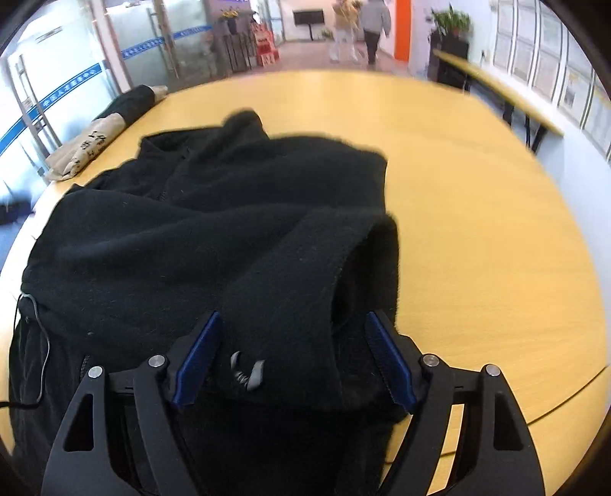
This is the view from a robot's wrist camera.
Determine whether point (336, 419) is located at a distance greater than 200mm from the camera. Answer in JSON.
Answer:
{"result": false}
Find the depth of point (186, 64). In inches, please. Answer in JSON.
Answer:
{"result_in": 84.5}
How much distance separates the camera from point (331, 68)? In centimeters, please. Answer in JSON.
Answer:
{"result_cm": 277.9}
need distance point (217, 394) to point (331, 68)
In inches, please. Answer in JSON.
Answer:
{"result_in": 157.8}
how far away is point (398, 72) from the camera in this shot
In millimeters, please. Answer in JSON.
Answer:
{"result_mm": 2657}
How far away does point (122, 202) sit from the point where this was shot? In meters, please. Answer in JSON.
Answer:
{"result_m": 0.196}
